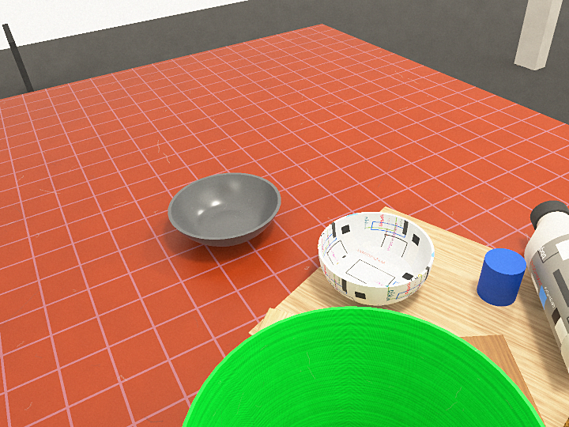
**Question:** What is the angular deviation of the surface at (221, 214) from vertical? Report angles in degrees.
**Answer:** Roughly 90°

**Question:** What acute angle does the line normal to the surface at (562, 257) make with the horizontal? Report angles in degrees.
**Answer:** Roughly 49°

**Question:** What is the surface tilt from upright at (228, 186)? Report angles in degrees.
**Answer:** Roughly 34°

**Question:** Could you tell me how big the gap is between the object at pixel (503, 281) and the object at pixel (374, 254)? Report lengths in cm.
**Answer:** Roughly 3.7 centimetres

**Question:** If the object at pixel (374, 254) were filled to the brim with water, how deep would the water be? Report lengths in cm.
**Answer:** Roughly 3.1 centimetres

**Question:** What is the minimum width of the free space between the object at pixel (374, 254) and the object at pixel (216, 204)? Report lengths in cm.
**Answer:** Roughly 5.3 centimetres

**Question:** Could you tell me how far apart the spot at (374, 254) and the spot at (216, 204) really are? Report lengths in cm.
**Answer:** Roughly 17.0 centimetres

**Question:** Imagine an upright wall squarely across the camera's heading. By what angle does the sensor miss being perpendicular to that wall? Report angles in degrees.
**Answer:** Roughly 53°

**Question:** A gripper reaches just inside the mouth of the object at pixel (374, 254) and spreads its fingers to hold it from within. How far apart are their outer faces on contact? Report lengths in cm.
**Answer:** Roughly 8.7 centimetres

